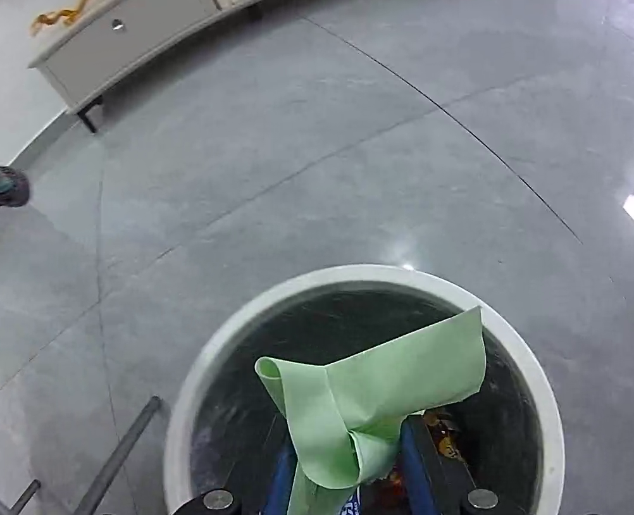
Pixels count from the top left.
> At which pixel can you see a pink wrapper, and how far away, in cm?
not found
